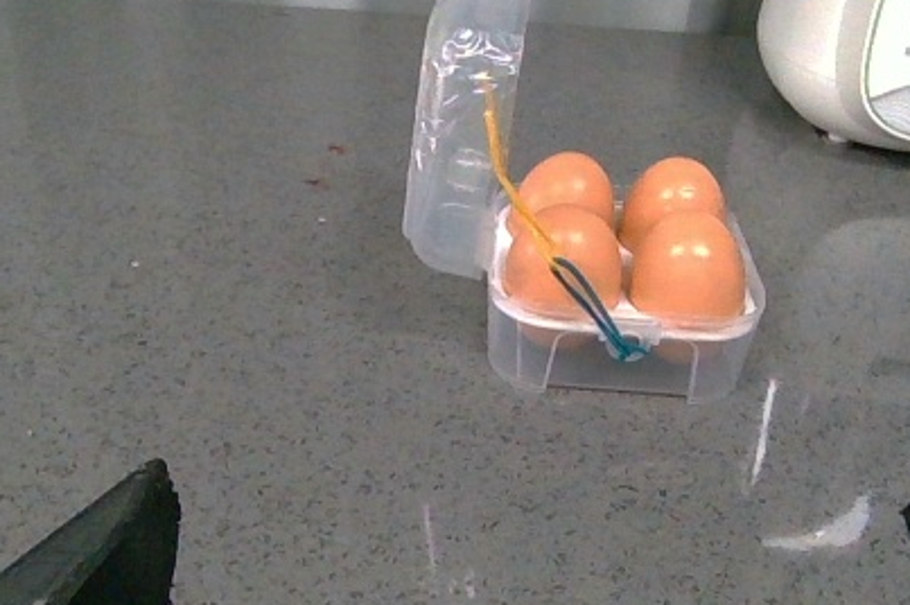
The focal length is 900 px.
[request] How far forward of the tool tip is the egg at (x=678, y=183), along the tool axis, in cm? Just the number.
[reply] 24.4
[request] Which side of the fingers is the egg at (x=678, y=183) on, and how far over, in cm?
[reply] right by 7.4
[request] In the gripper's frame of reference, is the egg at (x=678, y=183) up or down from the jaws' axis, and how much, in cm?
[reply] down by 6.3
